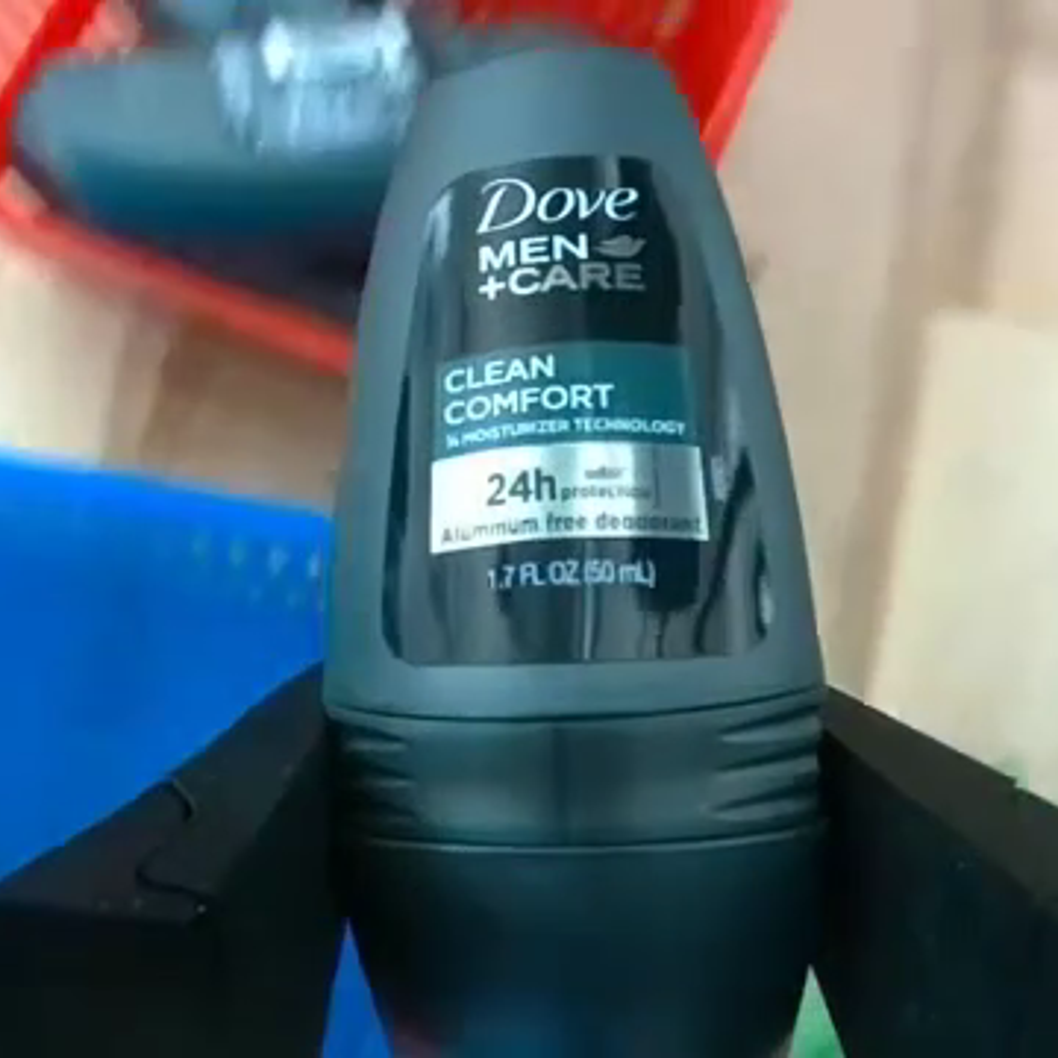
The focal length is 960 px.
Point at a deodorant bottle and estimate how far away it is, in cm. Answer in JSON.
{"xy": [577, 665], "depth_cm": 7.9}
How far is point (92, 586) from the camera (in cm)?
20.2
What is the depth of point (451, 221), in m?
0.098
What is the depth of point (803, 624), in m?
0.088
